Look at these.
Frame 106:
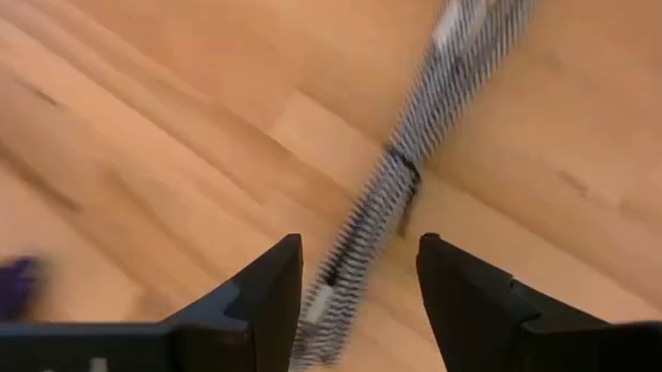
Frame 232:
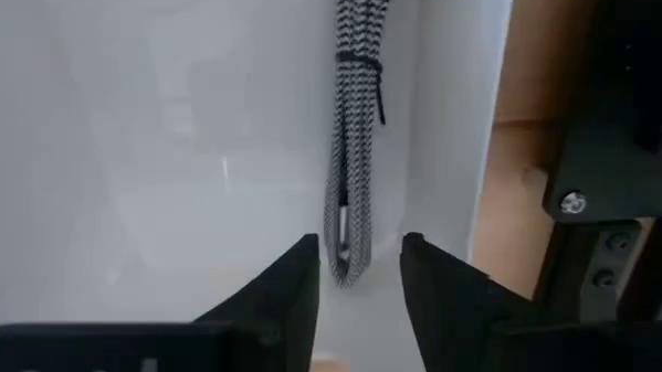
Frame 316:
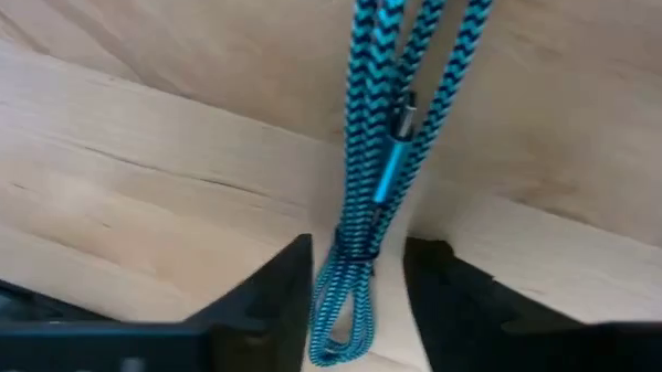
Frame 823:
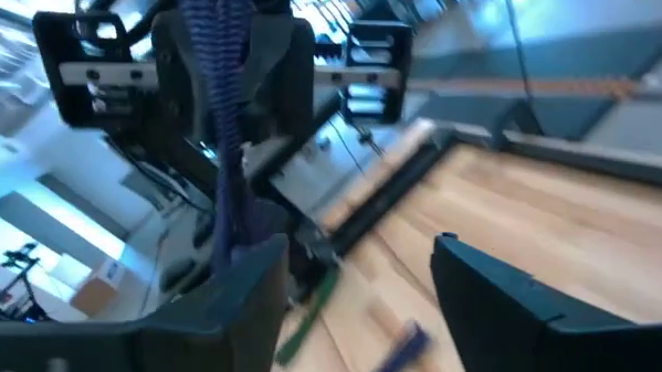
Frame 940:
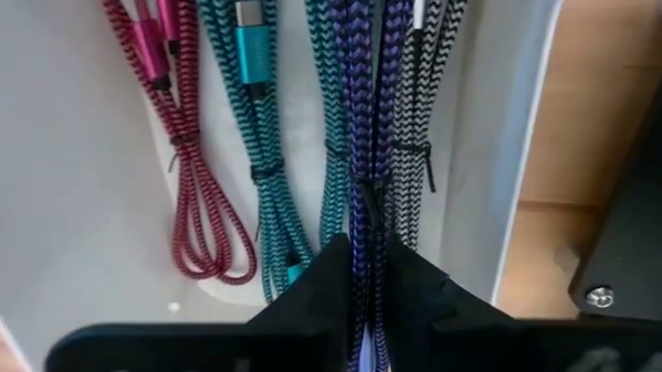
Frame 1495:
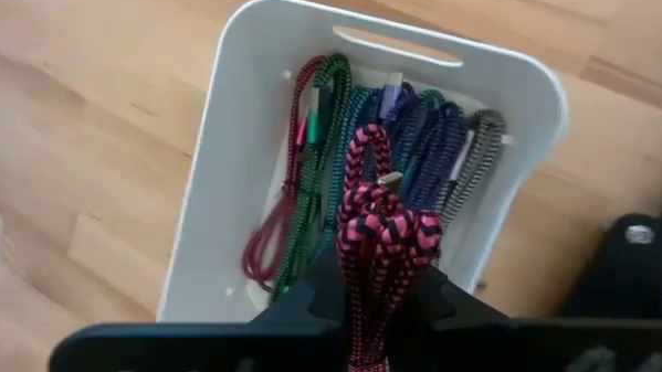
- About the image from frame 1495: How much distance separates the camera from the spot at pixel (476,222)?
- About 19.8 centimeters.
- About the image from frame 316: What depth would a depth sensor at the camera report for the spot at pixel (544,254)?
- About 7.6 centimeters.
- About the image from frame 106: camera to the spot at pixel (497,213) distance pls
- About 13.1 centimeters.
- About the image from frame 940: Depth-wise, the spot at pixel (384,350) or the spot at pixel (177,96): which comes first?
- The spot at pixel (384,350).
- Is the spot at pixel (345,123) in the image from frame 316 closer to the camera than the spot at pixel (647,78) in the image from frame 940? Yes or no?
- Yes.
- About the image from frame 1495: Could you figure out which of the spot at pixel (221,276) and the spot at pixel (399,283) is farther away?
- The spot at pixel (221,276).
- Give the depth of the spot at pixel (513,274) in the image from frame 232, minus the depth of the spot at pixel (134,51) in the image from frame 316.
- 12.5 centimeters.
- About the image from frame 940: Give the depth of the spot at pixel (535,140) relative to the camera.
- About 14.0 centimeters.
